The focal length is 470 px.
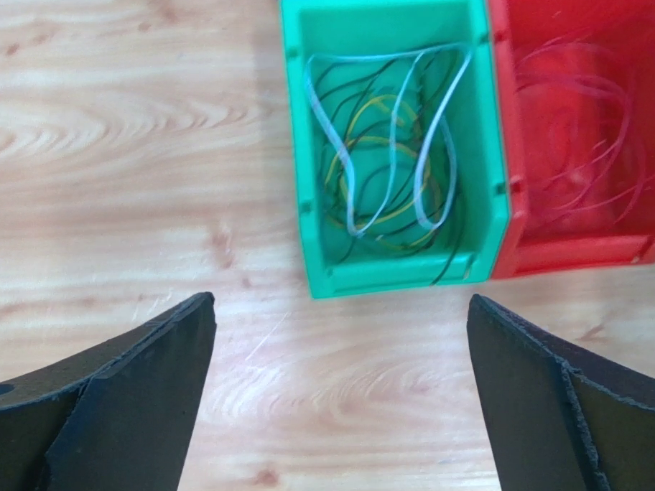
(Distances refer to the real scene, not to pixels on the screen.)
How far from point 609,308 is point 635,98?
151 millimetres

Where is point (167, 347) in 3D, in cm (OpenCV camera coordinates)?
(-3.7, 2.4, 11.0)

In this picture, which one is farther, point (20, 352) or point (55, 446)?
point (20, 352)

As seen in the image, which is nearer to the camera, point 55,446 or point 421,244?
point 55,446

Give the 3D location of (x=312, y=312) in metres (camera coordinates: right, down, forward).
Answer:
(-0.010, 0.049, 0.340)

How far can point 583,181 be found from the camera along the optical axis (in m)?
0.342

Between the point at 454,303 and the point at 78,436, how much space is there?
0.299 metres

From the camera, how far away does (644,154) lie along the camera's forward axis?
30.2cm

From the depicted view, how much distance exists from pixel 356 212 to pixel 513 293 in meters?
0.132

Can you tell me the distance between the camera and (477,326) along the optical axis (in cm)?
13.8

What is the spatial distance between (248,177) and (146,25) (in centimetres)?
13.6

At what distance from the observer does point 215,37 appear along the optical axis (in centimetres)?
34.8

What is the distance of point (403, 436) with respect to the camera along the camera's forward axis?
0.336m

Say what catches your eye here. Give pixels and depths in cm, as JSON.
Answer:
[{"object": "red bin", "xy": [579, 251], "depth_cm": 30.4}]

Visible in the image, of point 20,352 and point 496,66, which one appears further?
point 20,352

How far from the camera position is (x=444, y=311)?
341 mm

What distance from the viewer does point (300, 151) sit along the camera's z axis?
26.5 cm

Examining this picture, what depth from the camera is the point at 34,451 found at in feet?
0.208
